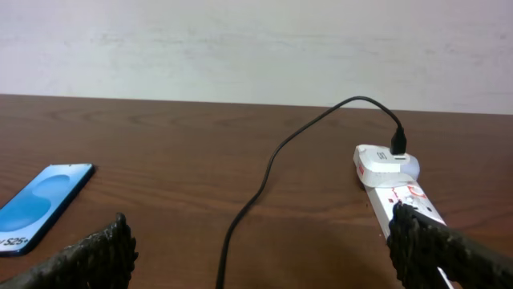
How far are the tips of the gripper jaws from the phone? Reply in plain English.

353 mm away.

